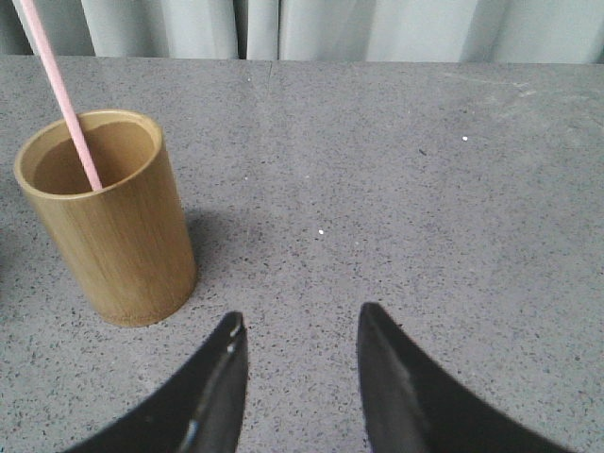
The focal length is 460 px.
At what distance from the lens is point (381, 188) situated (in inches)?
17.17

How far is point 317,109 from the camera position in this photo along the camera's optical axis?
1.733 ft

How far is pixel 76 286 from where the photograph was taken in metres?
0.35

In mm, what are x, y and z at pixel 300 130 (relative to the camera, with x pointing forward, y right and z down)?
(499, 2, -91)

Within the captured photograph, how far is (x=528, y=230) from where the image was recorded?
39.9 cm

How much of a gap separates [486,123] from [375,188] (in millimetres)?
171

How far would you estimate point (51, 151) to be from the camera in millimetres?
285

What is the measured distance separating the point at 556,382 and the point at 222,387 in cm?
29.8

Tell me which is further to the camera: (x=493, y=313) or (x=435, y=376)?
(x=493, y=313)

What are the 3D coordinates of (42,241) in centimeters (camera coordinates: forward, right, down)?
(38.8, -21.2, 2.1)

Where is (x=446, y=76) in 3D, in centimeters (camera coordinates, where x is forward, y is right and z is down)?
(57.8, 18.3, -17.2)

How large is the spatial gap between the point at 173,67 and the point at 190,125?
13.0 centimetres

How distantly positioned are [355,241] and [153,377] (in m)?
0.19

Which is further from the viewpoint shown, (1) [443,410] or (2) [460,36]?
(2) [460,36]

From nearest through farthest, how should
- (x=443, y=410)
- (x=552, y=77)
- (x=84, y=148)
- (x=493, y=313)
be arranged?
(x=443, y=410) → (x=84, y=148) → (x=493, y=313) → (x=552, y=77)

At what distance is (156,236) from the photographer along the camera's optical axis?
0.28m

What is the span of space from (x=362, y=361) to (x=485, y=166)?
0.40 metres

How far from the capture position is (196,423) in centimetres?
6.7

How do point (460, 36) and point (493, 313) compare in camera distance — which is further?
point (460, 36)

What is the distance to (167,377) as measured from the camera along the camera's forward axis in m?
0.30

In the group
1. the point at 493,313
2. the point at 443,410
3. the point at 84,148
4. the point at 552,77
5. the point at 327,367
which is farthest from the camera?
the point at 552,77

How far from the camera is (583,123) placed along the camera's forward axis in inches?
20.12

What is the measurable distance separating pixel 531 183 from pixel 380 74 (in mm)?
235
